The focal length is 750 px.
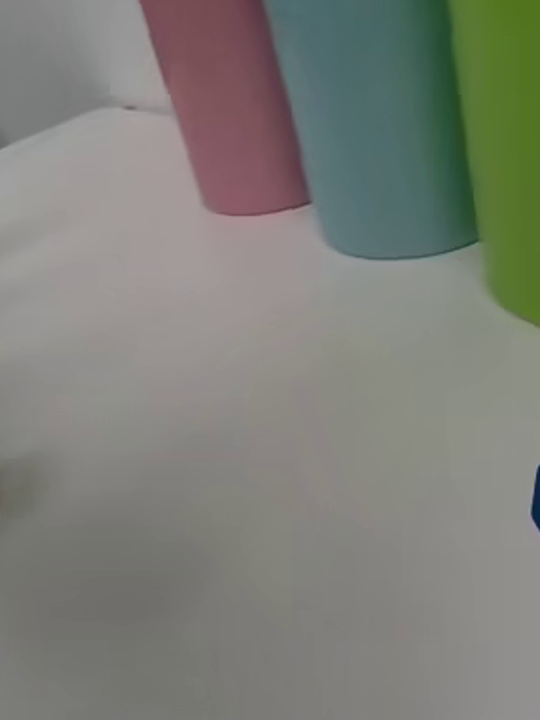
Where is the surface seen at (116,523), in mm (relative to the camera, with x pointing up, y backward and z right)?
(-81, -381, -77)

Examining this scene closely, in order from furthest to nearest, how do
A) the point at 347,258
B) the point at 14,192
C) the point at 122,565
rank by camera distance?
1. the point at 14,192
2. the point at 347,258
3. the point at 122,565

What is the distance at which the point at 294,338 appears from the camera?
1.583ft

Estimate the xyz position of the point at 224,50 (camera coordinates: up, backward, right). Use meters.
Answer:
(0.245, -0.567, -0.036)

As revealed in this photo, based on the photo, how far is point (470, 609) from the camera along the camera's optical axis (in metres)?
0.301

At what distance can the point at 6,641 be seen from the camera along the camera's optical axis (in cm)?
33.7

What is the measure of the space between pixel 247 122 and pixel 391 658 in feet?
1.452

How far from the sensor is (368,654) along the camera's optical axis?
29.5cm

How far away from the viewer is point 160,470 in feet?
1.334

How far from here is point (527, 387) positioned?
397 mm

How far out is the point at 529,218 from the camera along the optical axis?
0.400 meters

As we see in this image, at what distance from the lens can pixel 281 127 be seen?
1.987 ft

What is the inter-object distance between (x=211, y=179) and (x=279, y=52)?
0.591 feet

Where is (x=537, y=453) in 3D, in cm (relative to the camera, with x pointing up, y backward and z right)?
(-4.3, -35.8, 12.5)

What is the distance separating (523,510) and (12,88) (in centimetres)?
133.5

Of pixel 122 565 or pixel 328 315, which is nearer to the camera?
pixel 122 565

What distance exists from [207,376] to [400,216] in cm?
17.5

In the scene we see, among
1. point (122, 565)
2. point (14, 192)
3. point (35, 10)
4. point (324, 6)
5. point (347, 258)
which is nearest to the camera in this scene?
point (122, 565)

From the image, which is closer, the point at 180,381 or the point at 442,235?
the point at 180,381

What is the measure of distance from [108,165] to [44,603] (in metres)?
0.634

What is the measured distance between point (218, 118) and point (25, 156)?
0.500 metres

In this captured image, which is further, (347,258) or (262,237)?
(262,237)

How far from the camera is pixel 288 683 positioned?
0.293 m
